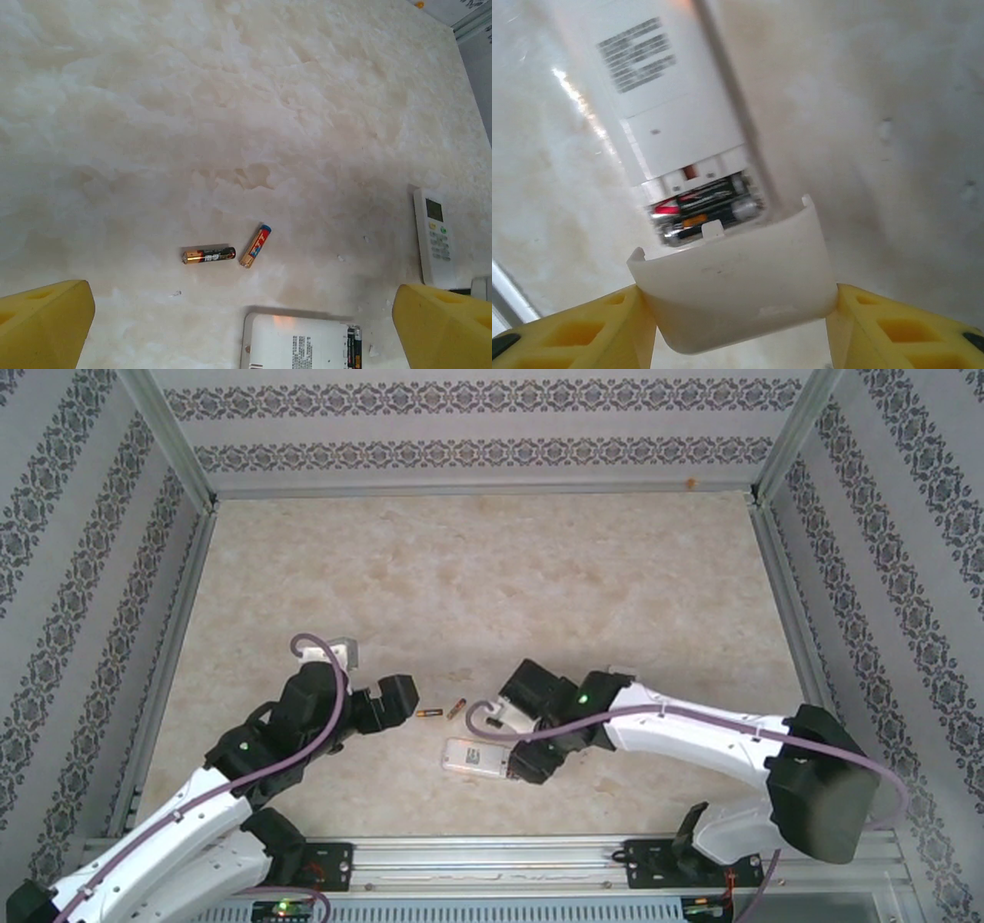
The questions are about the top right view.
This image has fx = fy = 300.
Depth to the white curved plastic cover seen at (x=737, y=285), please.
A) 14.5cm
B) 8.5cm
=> B)
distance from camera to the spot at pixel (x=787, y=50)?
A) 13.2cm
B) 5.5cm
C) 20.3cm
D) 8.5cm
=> A)
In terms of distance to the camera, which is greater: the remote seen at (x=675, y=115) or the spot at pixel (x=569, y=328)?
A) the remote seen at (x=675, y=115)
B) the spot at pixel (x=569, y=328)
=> A)
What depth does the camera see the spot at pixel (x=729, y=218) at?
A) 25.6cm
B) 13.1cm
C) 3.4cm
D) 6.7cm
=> B)
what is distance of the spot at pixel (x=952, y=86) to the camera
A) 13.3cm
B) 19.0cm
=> A)
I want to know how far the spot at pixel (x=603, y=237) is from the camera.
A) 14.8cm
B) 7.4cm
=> A)
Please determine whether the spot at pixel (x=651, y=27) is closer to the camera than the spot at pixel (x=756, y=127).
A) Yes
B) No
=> A)
